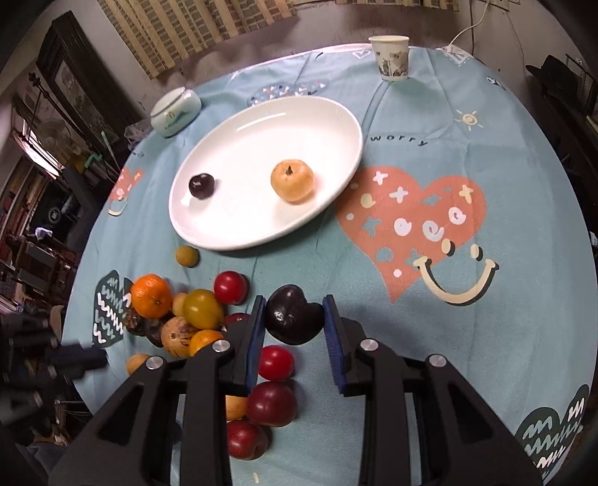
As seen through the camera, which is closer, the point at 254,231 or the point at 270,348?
the point at 270,348

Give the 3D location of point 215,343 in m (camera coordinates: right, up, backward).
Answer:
(-0.031, -0.038, -0.079)

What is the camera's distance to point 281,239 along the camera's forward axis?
22.4 centimetres

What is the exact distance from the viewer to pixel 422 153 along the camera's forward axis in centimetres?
21.4

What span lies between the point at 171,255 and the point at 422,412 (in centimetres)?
30.0

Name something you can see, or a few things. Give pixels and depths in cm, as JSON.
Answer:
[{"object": "white oval plate", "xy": [336, 123], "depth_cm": 25.1}, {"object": "blue tabletop", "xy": [486, 318], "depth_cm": 13.1}, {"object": "dark purple heart-shaped plum", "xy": [293, 315], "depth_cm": 11.1}]

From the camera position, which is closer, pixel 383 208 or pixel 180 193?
pixel 383 208

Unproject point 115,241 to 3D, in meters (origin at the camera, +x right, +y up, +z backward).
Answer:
(-0.343, 0.005, -0.337)

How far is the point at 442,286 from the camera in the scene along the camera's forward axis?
0.158 meters

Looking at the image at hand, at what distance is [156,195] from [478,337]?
47.9 centimetres

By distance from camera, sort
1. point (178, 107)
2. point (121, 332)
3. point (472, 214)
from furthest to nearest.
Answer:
point (178, 107) → point (121, 332) → point (472, 214)

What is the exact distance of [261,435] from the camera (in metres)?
0.132

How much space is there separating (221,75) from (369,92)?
1.054 metres

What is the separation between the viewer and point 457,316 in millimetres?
143

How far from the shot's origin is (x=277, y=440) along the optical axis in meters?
0.141

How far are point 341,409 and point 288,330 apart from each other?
9.9 cm

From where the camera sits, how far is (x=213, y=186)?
0.290 metres

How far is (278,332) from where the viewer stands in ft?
0.359
